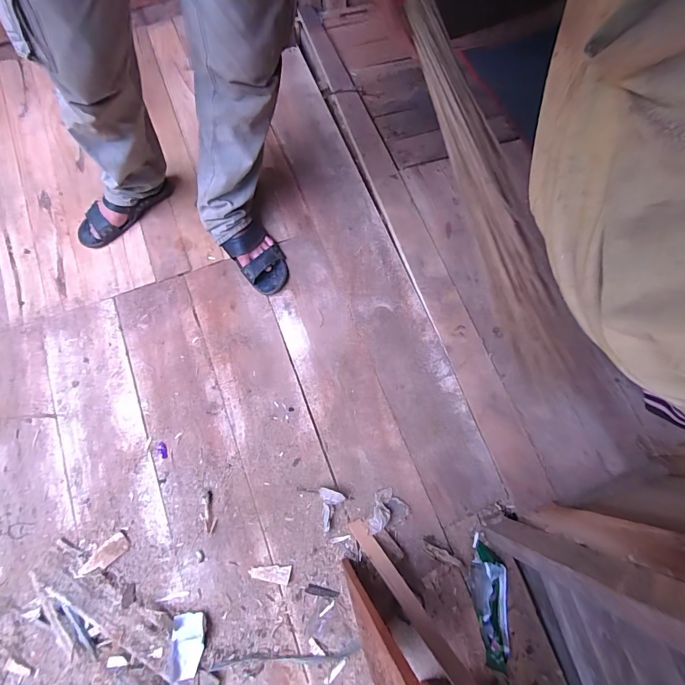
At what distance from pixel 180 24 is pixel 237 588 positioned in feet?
5.16

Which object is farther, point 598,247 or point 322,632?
point 322,632

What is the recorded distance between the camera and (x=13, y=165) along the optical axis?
979 millimetres

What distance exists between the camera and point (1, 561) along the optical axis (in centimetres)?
73.2

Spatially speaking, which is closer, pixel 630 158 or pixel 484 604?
pixel 630 158

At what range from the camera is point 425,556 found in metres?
0.76

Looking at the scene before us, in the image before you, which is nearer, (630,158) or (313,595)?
(630,158)

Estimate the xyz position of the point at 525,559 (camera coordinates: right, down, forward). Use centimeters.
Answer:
(30.5, 36.1, 61.7)

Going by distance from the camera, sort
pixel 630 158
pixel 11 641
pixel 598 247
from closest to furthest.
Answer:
pixel 630 158, pixel 598 247, pixel 11 641

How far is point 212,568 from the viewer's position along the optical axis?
2.439 ft

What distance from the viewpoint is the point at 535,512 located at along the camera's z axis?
0.77m

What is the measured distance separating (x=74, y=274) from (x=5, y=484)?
1.607 feet

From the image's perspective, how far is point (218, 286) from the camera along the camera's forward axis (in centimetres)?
90.0

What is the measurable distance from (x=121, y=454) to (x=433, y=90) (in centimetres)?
88.5

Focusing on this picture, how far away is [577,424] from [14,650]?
1245 millimetres

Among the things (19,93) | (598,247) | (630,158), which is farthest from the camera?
(19,93)

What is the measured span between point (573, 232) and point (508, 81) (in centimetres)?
138.0

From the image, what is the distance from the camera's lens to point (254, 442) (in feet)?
2.65

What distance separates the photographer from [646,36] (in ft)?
0.52

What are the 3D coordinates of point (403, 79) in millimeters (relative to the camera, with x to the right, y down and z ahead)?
(186, -804, 1099)

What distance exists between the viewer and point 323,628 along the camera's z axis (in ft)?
2.39

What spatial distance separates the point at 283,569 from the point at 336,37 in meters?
1.46

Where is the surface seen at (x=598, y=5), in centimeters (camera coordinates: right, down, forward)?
(14.7, -19.5, 20.9)
